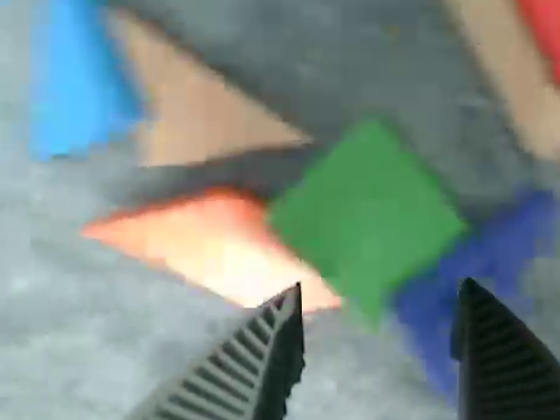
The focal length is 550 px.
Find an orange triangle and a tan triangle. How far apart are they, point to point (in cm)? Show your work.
Orange triangle: at (212, 239), depth: about 13.1 cm
Tan triangle: at (205, 120), depth: about 11.9 cm
Difference in the image plane: about 2.6 cm
Depth difference = 13.1 - 11.9 = 1.2 cm
Straight-line distance = sqrt(difference in the image plane^2 + depth difference^2) = sqrt(2.6^2 + 1.2^2) = 2.9 cm
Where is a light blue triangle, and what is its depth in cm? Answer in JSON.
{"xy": [86, 104], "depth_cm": 11.6}
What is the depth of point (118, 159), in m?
0.133
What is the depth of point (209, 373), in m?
0.097
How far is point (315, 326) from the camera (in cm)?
15.3
